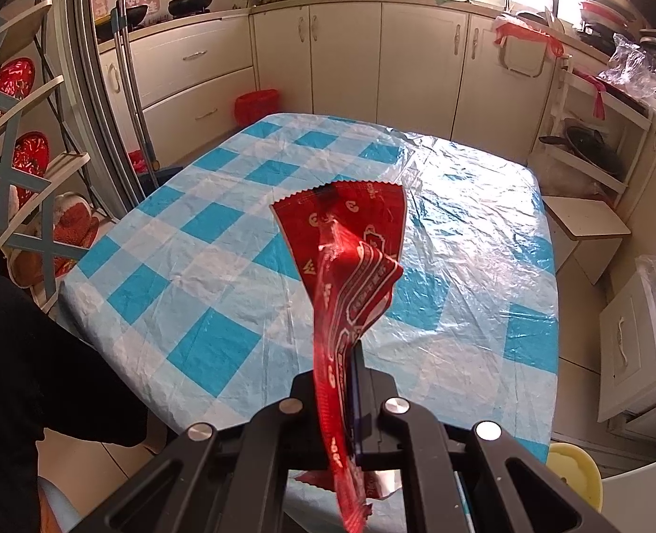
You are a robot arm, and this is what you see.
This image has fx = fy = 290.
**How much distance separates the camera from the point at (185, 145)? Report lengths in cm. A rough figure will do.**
I'd say 123 centimetres.

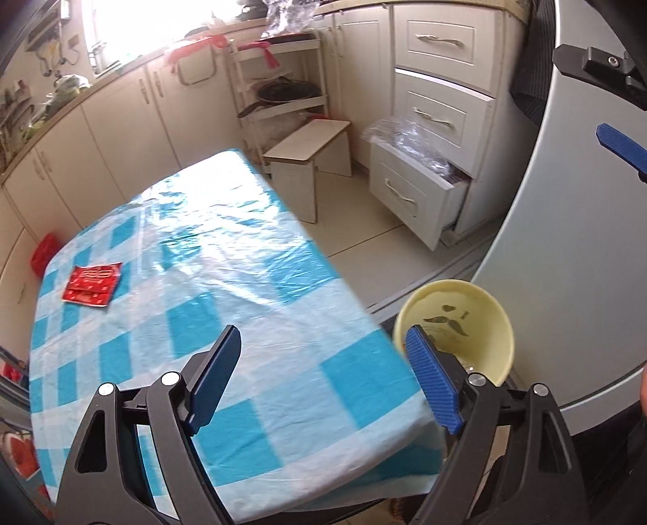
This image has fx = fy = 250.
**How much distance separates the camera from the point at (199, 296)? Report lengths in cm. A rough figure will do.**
I'd say 22 centimetres.

